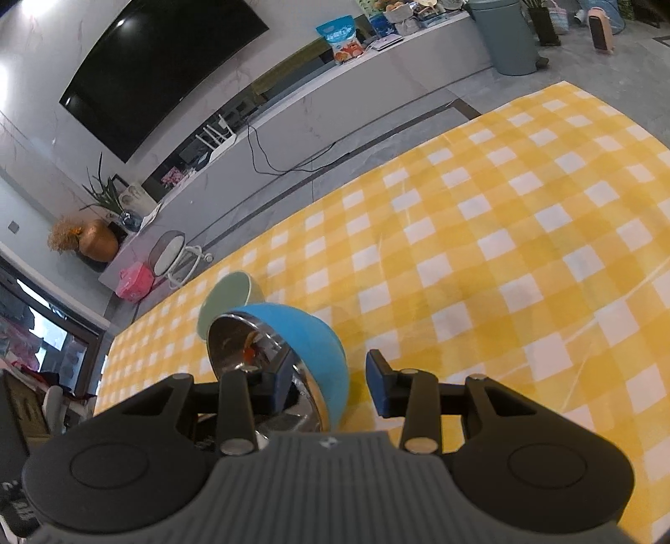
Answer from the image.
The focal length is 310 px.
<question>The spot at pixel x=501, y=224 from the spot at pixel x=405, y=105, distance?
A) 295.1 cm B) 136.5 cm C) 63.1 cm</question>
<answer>B) 136.5 cm</answer>
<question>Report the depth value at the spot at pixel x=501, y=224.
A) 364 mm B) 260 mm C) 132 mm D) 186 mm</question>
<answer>B) 260 mm</answer>
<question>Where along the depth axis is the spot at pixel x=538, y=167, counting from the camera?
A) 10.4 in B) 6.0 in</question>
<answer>A) 10.4 in</answer>
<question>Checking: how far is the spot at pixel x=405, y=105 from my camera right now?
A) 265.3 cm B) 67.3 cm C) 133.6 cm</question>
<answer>C) 133.6 cm</answer>
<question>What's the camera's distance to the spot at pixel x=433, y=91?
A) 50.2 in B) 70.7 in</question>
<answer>A) 50.2 in</answer>
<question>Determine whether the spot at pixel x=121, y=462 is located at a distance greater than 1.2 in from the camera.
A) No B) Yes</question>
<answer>B) Yes</answer>
